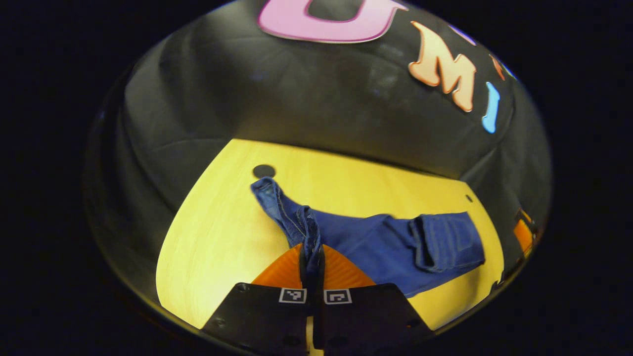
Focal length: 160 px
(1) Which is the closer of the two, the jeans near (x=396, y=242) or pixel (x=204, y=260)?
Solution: pixel (x=204, y=260)
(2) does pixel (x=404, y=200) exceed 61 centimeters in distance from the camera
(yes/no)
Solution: no
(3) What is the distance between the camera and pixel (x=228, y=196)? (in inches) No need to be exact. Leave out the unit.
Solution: 10
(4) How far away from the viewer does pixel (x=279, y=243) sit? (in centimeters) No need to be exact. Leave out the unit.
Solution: 21
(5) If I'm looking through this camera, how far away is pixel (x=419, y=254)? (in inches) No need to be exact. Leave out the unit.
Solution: 8
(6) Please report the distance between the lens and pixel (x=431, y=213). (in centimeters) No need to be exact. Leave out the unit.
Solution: 34
